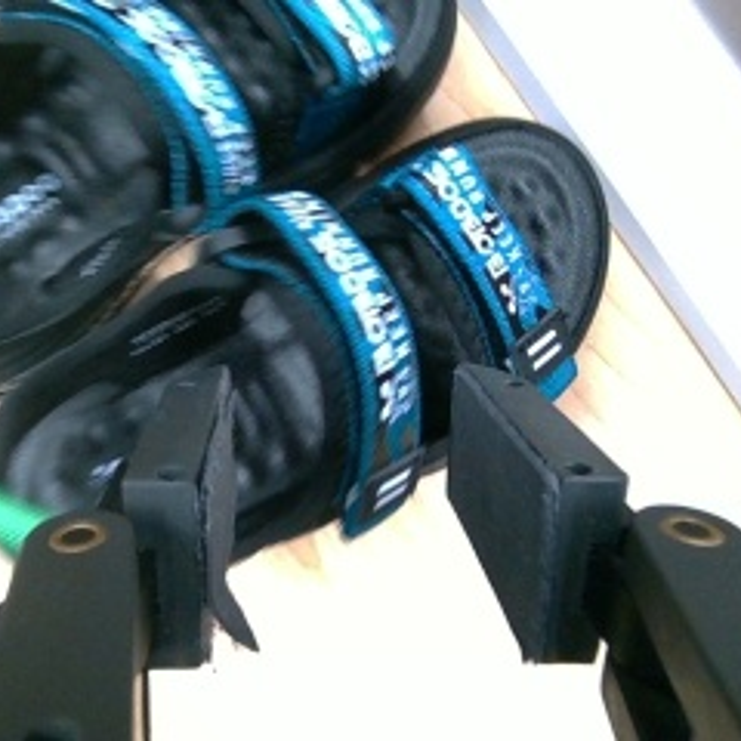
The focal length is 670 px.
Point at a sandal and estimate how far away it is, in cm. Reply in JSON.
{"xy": [338, 301], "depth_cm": 12.2}
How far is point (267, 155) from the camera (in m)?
0.162
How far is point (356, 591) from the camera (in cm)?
20.8
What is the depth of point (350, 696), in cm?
20.6
